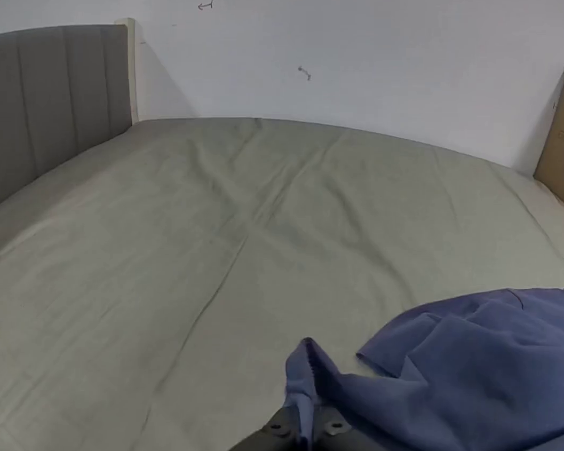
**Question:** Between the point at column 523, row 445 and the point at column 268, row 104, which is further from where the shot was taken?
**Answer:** point at column 268, row 104

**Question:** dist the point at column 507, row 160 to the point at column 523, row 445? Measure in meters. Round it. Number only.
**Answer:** 1.15

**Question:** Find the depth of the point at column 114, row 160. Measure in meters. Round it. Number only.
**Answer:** 0.60

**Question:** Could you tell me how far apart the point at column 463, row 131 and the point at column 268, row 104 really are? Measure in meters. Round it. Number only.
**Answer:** 0.67

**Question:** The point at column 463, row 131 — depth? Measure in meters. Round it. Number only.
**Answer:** 0.93

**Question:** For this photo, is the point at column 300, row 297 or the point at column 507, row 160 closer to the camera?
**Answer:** point at column 300, row 297

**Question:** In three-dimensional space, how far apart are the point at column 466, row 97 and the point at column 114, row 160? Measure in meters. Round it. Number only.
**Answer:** 1.05

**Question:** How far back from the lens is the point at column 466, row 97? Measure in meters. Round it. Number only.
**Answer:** 0.87

